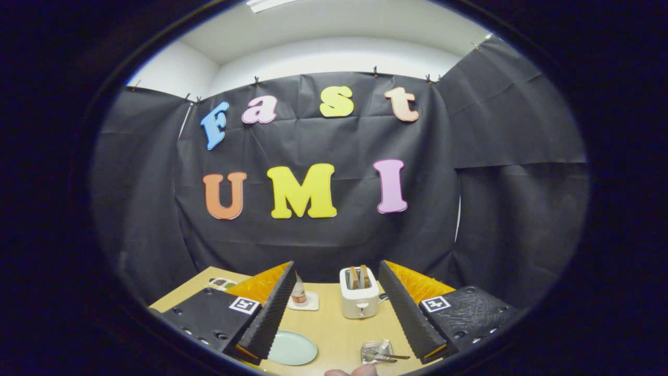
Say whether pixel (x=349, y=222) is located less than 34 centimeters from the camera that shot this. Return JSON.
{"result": false}
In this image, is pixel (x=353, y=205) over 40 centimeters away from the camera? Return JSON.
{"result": true}
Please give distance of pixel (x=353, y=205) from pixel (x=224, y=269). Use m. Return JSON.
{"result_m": 0.955}
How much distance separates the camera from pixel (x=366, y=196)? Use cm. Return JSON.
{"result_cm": 85.0}
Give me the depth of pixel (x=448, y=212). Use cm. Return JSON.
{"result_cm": 80.4}
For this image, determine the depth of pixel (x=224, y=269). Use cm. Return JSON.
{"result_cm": 77.6}
